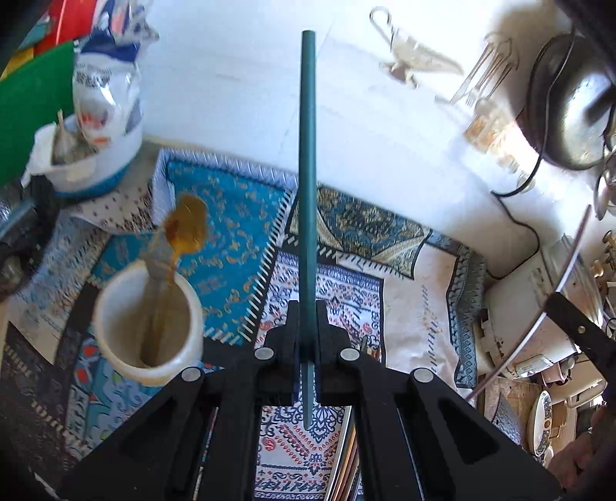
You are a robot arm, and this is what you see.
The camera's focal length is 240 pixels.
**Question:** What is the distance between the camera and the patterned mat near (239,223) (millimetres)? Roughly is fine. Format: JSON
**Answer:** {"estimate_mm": 328}

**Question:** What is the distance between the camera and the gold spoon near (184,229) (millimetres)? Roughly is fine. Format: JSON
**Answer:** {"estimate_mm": 143}

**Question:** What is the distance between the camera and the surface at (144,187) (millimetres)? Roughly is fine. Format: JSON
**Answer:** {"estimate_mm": 288}

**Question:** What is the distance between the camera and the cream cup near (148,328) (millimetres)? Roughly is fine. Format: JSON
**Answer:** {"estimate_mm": 167}

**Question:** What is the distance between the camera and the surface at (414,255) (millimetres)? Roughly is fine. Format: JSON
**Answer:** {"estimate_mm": 406}

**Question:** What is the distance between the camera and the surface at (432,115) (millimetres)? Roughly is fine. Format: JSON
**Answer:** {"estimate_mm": 241}

